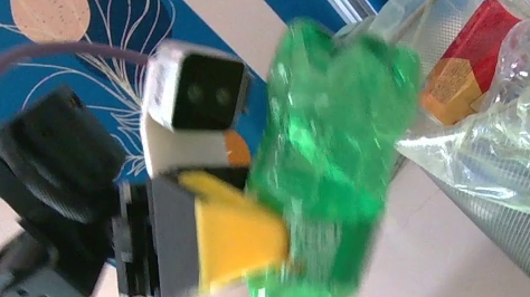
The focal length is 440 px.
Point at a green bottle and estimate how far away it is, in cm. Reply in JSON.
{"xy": [341, 97], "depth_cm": 15.1}
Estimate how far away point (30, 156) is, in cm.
24.0
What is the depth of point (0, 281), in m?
0.275
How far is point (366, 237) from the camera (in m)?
0.173
